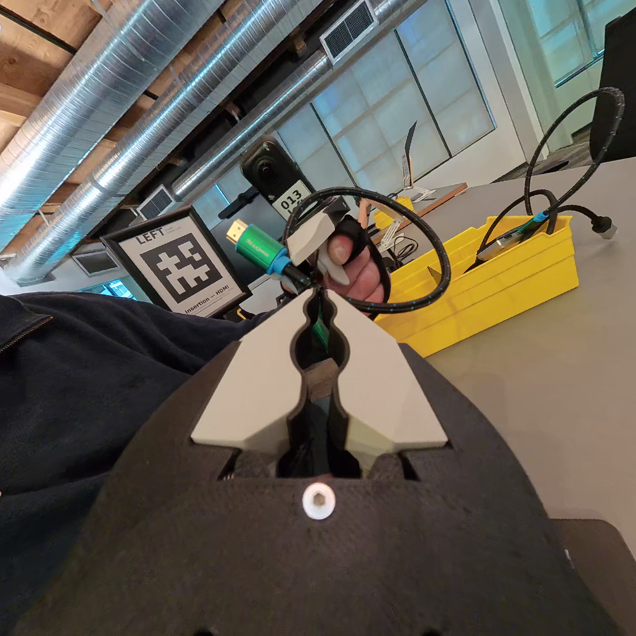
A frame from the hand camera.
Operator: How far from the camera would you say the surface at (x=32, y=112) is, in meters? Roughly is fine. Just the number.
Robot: 2.36
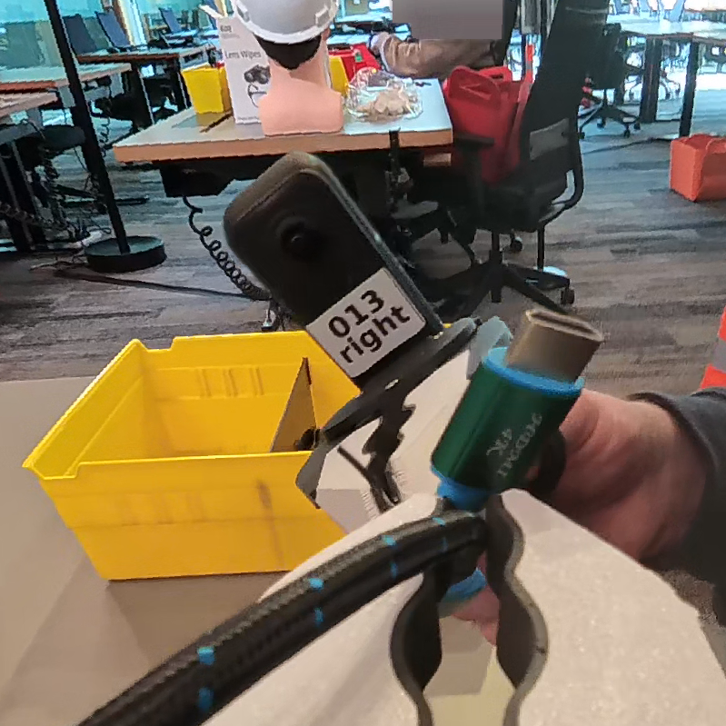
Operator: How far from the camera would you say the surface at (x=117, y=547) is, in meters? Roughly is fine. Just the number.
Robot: 0.51
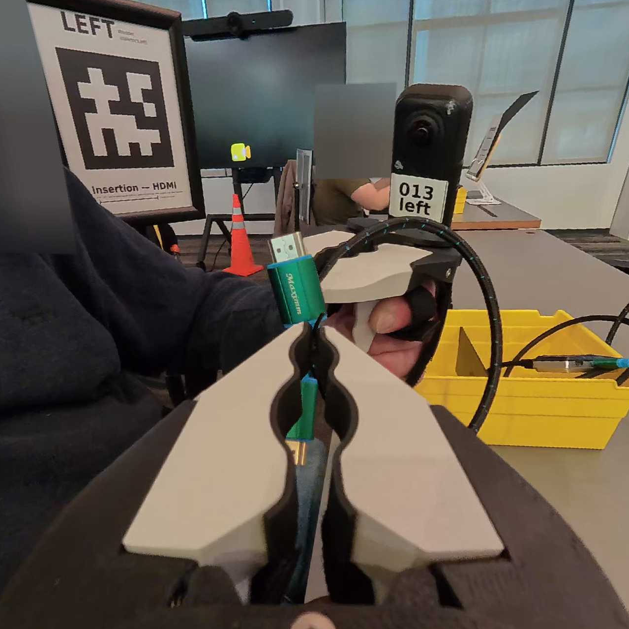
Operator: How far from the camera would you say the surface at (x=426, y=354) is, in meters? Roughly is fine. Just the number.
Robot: 0.27
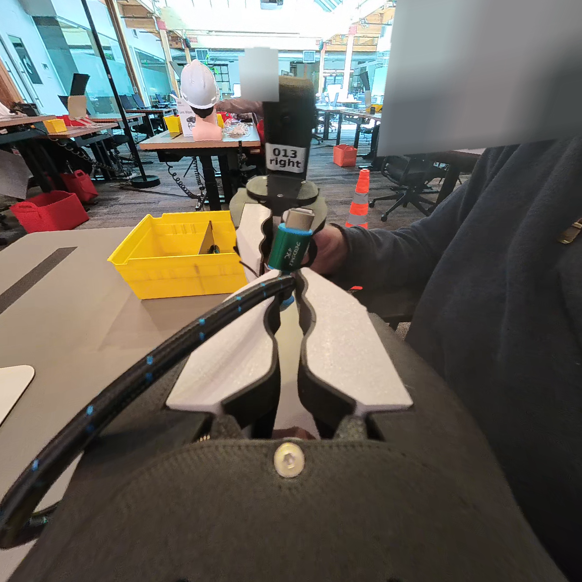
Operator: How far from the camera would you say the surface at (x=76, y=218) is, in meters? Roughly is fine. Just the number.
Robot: 2.37
